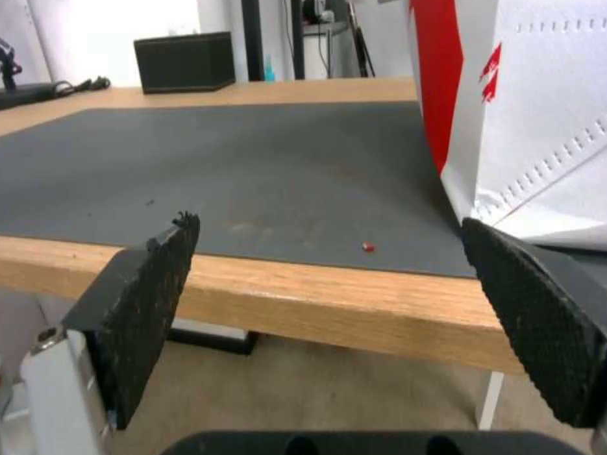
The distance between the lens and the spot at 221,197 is 320 mm.
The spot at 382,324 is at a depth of 209 mm.
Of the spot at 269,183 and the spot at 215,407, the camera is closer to the spot at 269,183.
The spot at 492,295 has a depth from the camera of 110 mm.
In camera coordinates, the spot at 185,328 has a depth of 1300 mm.
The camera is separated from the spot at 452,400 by 1037 mm.
